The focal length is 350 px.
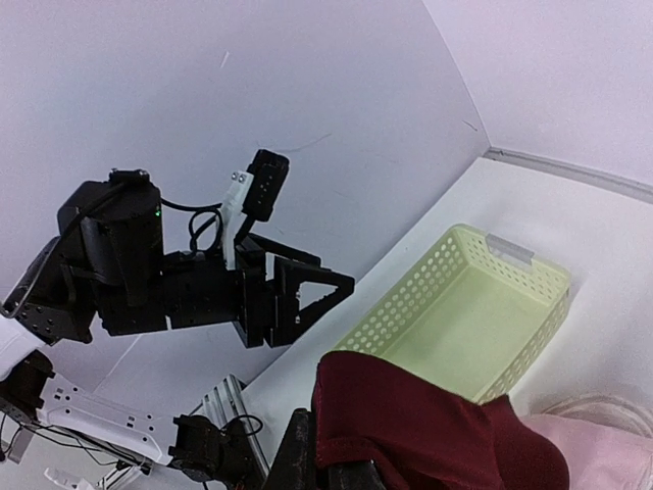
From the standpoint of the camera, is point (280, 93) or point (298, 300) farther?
point (280, 93)

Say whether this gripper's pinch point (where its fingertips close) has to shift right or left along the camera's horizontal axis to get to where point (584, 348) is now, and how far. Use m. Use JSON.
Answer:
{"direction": "right", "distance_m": 0.319}

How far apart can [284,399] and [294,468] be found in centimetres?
54.7

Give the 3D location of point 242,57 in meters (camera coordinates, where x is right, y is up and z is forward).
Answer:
(-0.115, 0.279, 0.462)

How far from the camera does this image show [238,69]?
1.532 ft

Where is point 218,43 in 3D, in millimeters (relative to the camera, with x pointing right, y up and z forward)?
(-148, 297, 442)

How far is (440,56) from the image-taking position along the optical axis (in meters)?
0.586

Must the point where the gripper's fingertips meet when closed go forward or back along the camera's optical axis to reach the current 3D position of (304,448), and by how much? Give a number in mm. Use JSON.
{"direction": "back", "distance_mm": 23}

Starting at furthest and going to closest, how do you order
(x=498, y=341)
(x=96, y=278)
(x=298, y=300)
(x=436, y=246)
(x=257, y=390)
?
(x=257, y=390), (x=436, y=246), (x=498, y=341), (x=298, y=300), (x=96, y=278)

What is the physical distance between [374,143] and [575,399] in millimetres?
499

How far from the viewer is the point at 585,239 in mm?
416

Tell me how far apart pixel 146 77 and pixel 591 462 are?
27.67 inches

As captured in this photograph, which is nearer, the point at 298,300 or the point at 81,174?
the point at 298,300

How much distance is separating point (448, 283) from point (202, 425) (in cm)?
42.5

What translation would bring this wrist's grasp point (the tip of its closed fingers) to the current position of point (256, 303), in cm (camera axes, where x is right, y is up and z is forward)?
(-4.5, 1.0, 15.1)

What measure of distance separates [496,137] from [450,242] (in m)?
0.346

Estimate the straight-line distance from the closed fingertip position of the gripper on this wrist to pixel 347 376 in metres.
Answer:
0.016

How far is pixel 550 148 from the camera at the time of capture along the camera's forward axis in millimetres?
555

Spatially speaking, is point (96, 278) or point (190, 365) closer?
point (96, 278)

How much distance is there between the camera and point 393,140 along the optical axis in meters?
0.607

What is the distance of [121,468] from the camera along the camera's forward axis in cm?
59.9

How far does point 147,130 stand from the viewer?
44.5 centimetres

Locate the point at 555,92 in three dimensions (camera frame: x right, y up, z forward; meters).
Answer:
(0.391, 0.254, 0.452)

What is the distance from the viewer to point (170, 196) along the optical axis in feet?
1.610

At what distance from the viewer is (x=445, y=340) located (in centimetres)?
46.4

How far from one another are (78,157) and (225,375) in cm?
47.0

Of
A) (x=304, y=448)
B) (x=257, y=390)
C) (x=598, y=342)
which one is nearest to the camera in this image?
(x=304, y=448)
